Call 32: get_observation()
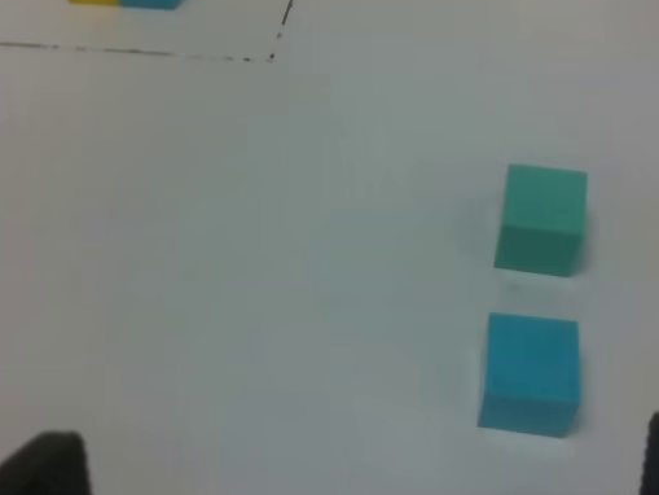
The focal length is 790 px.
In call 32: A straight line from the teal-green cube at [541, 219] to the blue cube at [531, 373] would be 8.4 centimeters long.
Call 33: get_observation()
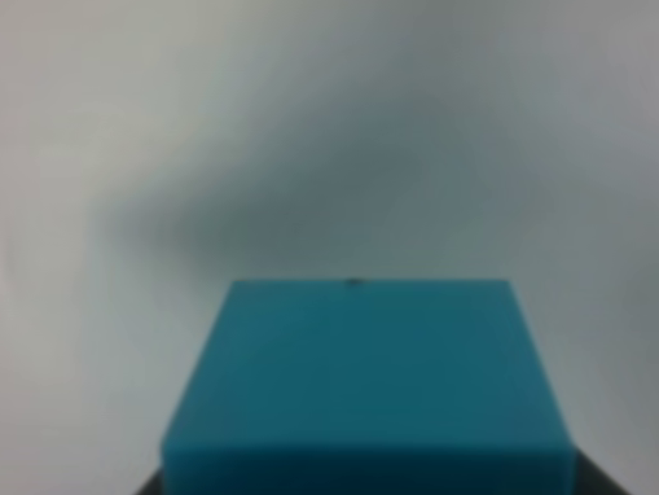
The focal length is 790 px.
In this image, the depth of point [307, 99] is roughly 19.5 centimeters.
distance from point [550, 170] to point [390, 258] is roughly 4.7 centimeters
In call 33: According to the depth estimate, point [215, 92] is 19.3 centimeters from the camera.
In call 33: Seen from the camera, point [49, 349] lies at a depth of 20.3 centimeters.
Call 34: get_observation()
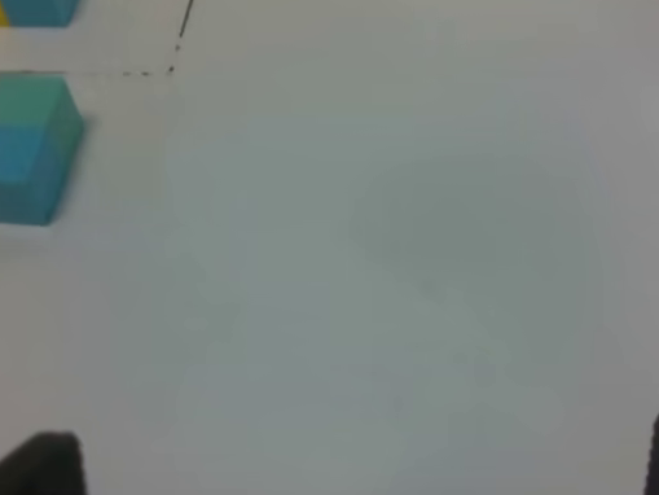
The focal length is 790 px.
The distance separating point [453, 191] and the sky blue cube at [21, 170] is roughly 23.4 centimeters.
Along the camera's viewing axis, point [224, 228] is 43.5 centimeters out.
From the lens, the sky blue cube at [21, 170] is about 42.1 centimeters away.
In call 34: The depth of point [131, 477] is 35.2 centimeters.
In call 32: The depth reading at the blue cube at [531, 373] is 33.8 centimeters.
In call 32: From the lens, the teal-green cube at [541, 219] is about 38.4 centimeters away.
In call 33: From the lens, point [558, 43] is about 19.7 centimeters away.
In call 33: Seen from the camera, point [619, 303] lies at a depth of 21.1 centimeters.
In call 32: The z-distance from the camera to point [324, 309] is 40.3 centimeters.
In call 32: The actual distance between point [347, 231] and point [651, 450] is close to 32.1 centimeters.
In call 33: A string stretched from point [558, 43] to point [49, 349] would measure 14.9 centimeters.
